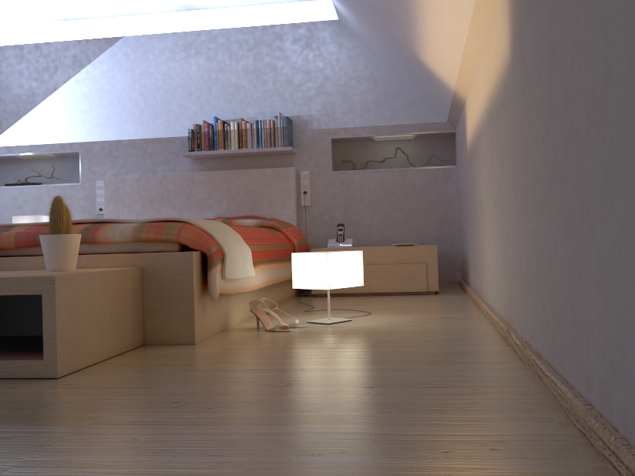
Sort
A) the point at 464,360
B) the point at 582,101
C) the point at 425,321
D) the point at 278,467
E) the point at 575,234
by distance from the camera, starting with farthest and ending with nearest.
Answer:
the point at 425,321 > the point at 464,360 > the point at 575,234 > the point at 582,101 > the point at 278,467

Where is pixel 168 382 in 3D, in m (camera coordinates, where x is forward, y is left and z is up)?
(1.93, 0.42, -0.41)

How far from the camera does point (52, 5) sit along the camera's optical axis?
5583 millimetres

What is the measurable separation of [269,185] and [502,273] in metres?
3.15

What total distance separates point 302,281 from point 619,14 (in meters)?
2.26

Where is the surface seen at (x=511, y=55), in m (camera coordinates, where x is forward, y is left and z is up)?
(2.22, -0.63, 0.60)

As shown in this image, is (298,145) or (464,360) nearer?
(464,360)

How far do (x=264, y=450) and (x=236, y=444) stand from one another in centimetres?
8

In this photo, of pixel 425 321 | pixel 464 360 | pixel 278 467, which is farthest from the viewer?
pixel 425 321

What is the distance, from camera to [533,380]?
1.80 meters

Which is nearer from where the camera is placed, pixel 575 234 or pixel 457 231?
pixel 575 234

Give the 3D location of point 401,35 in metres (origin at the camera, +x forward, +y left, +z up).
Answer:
(4.21, -0.52, 1.26)

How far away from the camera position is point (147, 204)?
5.74 metres

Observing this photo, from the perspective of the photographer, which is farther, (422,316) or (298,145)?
(298,145)

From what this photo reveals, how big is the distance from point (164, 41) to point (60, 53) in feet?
3.13

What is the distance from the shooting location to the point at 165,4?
18.4 ft

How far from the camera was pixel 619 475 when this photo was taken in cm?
106

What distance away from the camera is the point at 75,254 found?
2.47 m

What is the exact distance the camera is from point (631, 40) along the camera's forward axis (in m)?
0.99

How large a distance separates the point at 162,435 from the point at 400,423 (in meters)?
0.49

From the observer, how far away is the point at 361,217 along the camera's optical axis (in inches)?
220

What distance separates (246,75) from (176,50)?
67 centimetres

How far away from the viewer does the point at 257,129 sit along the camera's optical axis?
5512 millimetres
